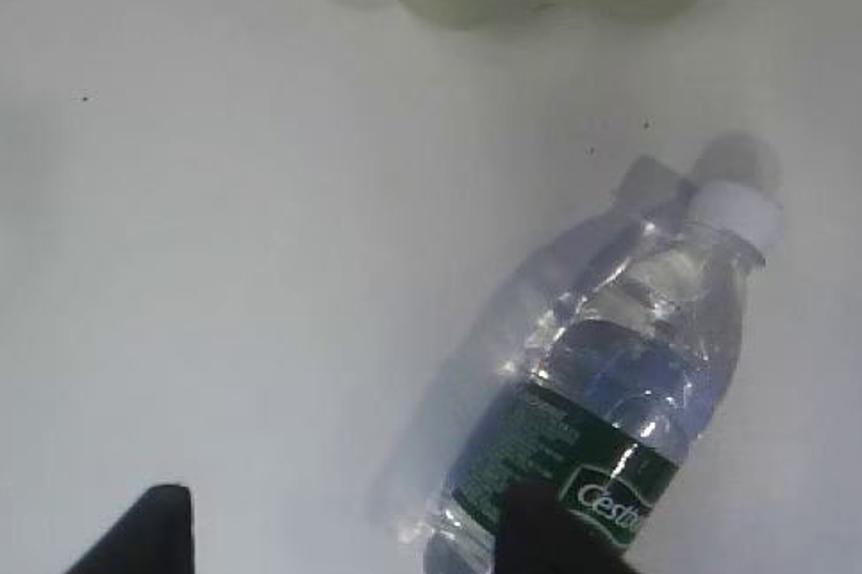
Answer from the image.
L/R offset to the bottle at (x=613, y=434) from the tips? Right 4 inches.
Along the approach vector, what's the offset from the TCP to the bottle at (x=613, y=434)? 6 inches.
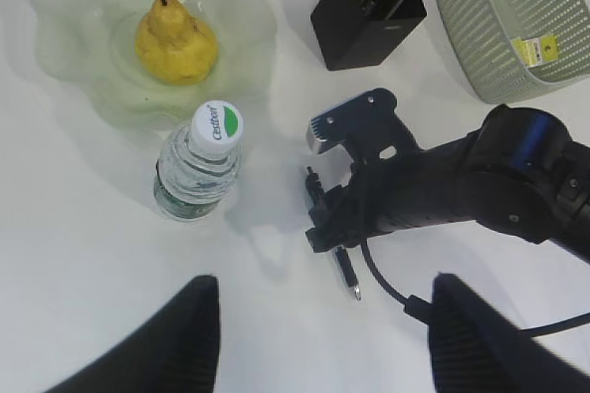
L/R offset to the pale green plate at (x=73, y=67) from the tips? Left 9 inches.
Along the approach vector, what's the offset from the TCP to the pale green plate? 13 inches.
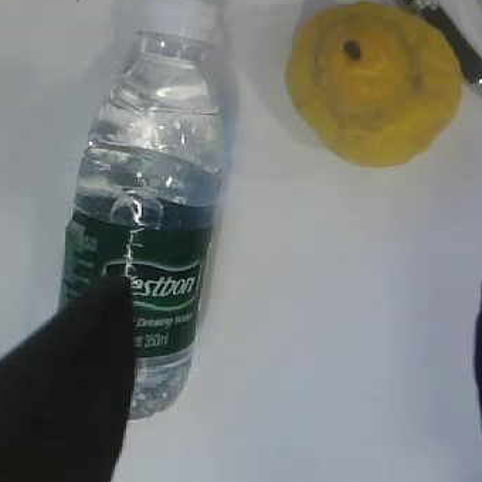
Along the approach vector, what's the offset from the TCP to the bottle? 6 inches.
